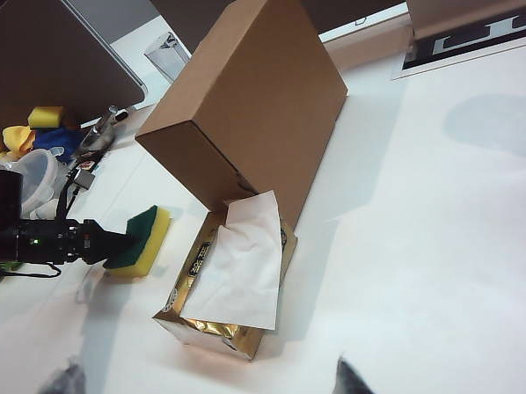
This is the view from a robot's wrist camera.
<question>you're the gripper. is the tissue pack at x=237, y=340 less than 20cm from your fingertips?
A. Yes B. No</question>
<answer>B</answer>
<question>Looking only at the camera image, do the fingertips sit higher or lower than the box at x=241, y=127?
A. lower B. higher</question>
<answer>A</answer>
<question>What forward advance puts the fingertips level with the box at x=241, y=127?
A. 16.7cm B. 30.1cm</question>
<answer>B</answer>
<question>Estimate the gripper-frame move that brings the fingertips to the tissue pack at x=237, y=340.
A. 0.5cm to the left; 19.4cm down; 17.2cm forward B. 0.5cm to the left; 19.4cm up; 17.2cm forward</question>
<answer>A</answer>
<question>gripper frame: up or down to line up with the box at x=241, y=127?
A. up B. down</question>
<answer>B</answer>
